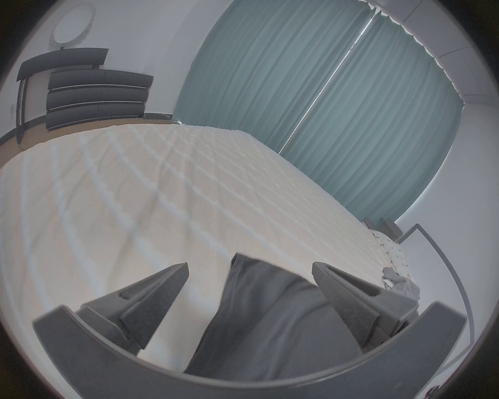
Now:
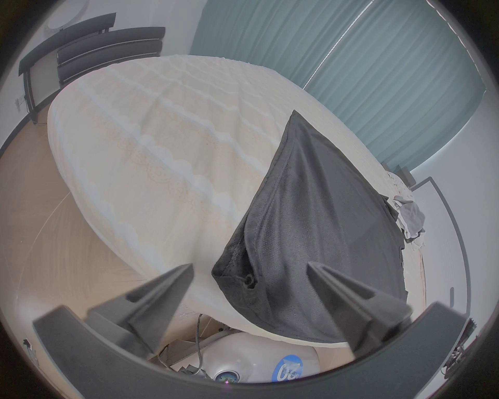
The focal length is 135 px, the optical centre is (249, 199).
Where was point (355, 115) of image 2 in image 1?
[334, 176]
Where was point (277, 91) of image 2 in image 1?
[235, 174]
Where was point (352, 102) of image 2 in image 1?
[330, 162]
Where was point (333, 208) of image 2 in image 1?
out of view
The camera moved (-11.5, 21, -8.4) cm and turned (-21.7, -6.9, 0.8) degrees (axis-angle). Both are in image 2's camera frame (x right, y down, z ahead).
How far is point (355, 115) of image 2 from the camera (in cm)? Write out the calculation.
In image 1: (334, 176)
Lens distortion: too large to triangulate
Estimated depth ≈ 108.9 cm
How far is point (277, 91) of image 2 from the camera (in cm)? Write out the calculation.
In image 1: (235, 174)
Lens distortion: too large to triangulate
Estimated depth ≈ 45.2 cm
